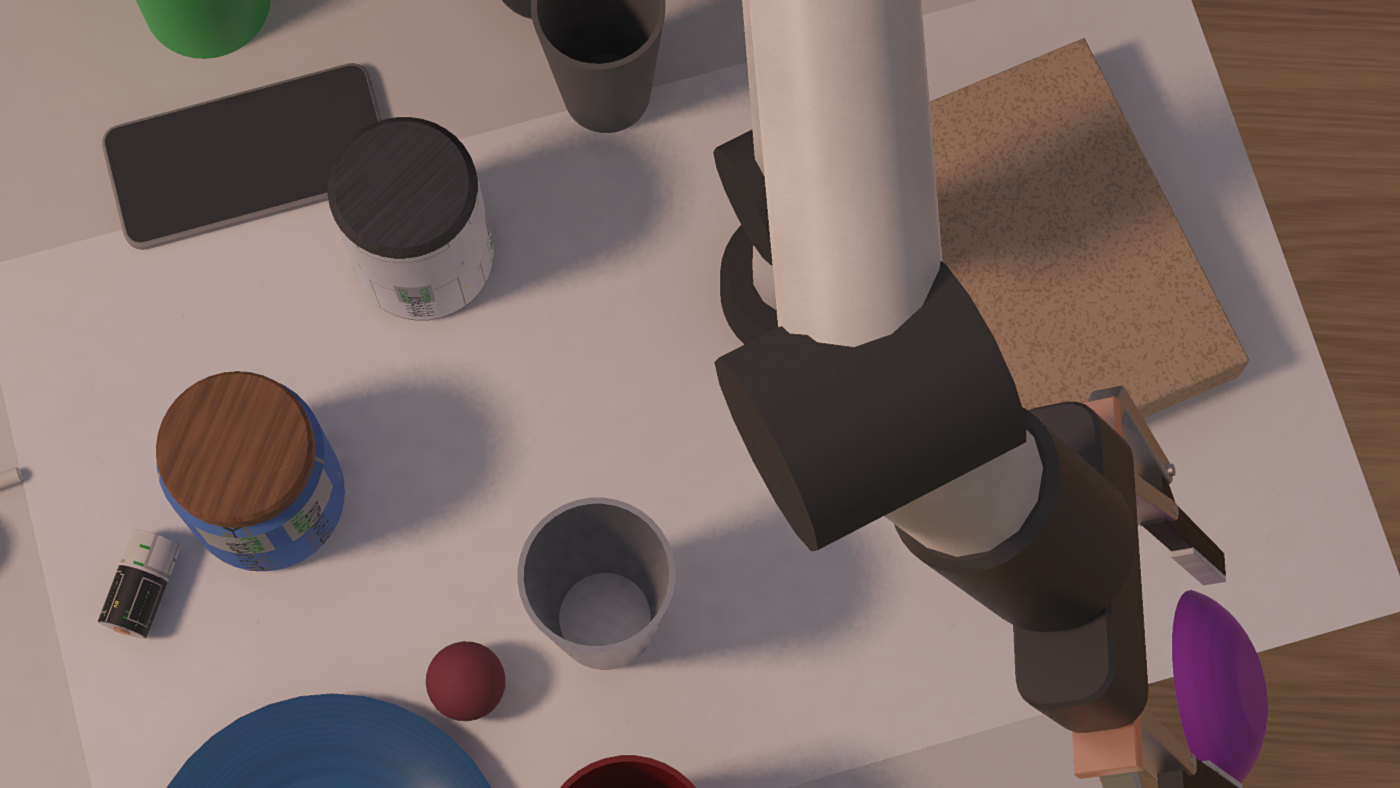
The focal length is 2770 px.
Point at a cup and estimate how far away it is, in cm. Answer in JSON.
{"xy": [601, 41], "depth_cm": 147.7}
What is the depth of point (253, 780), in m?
1.38
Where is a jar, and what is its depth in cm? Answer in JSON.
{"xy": [249, 471], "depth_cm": 132.6}
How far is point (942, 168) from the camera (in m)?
1.44
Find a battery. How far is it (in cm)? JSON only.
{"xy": [139, 583], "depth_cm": 139.1}
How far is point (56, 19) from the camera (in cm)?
150.2
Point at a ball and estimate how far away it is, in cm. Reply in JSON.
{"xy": [465, 681], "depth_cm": 136.2}
